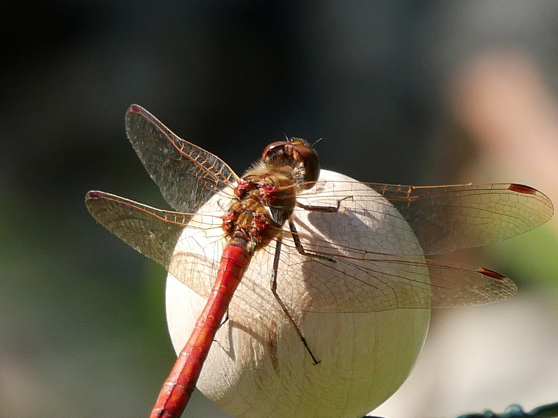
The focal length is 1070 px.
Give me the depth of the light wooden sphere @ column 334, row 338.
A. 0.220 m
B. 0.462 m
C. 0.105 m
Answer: C
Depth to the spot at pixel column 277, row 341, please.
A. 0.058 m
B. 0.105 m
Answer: B
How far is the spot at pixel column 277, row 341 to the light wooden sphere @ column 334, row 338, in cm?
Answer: 0.6 cm.
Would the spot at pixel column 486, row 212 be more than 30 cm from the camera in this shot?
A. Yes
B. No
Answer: B
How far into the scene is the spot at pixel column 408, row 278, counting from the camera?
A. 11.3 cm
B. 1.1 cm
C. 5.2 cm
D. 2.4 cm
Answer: A
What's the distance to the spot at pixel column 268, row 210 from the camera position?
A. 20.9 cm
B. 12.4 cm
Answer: B
